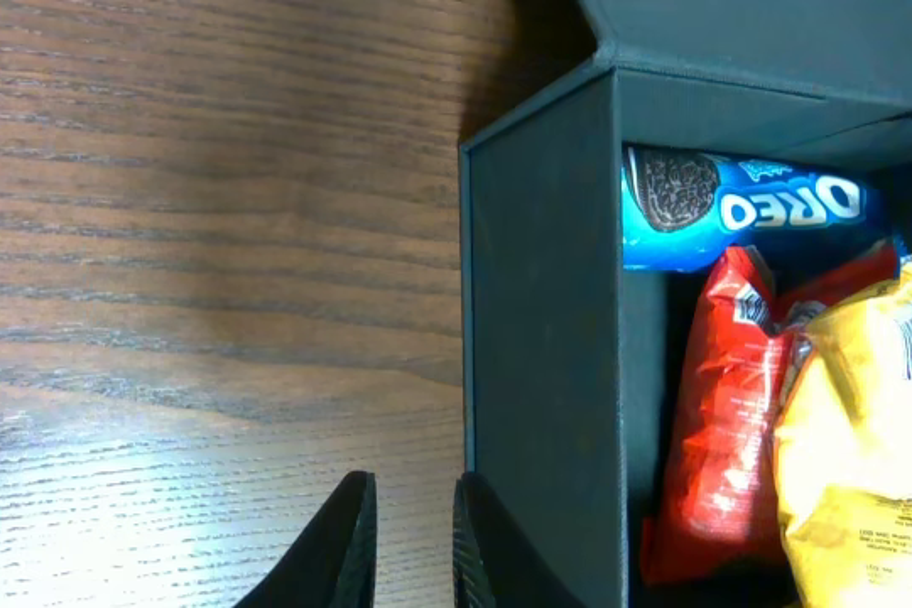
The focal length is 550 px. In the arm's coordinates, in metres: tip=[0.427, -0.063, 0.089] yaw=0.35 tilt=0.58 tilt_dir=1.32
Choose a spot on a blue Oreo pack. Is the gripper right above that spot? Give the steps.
Blue Oreo pack: pixel (705, 201)
Going straight down, the gripper lands at: (307, 407)
Error right in the picture ≈ 0.133 m
Error up in the picture ≈ 0.073 m
Picture right, in the arm's axes = (cos(yaw), sin(yaw)) = (cos(0.35), sin(0.35)) = (0.939, 0.343)
Picture up, in the arm's axes = (-sin(yaw), cos(yaw)) = (-0.343, 0.939)
Move = error right · picture right + error up · picture up = 0.133 · (0.939, 0.343) + 0.073 · (-0.343, 0.939) = (0.100, 0.114) m
Target = tip + move = (0.427, -0.063) + (0.100, 0.114) = (0.527, 0.051) m
Length of the move = √(0.100² + 0.114²) = 0.152 m
Lined up (within 0.02 m)? 0.152 ≥ 0.02, so no
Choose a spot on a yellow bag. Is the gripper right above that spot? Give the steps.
Yellow bag: pixel (863, 423)
Going straight down, the gripper lands at: (307, 407)
Error right in the picture ≈ 0.173 m
Error up in the picture ≈ -0.004 m
Picture right, in the arm's axes = (cos(yaw), sin(yaw)) = (cos(0.35), sin(0.35)) = (0.939, 0.343)
Picture up, in the arm's axes = (-sin(yaw), cos(yaw)) = (-0.343, 0.939)
Move = error right · picture right + error up · picture up = 0.173 · (0.939, 0.343) + (-0.004) · (-0.343, 0.939) = (0.164, 0.056) m
Target = tip + move = (0.427, -0.063) + (0.164, 0.056) = (0.591, -0.007) m
Length of the move = √(0.164² + 0.056²) = 0.173 m
Lined up (within 0.02 m)? 0.173 ≥ 0.02, so no
